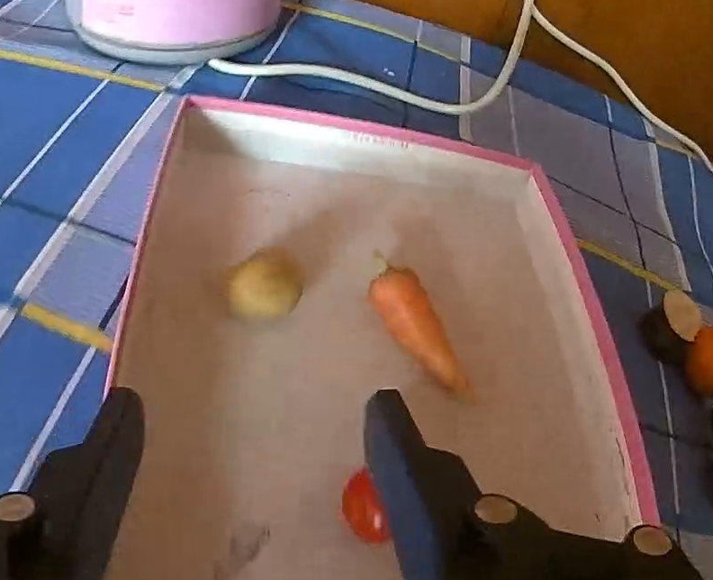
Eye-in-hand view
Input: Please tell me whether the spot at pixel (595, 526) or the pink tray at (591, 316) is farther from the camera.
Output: the pink tray at (591, 316)
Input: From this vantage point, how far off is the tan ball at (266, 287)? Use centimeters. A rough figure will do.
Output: 20 centimeters
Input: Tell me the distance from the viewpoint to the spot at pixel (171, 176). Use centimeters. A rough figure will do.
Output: 22 centimeters
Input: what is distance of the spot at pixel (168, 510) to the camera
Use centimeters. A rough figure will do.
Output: 15 centimeters
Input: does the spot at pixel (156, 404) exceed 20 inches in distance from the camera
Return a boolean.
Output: false
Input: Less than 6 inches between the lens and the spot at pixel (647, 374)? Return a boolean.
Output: false
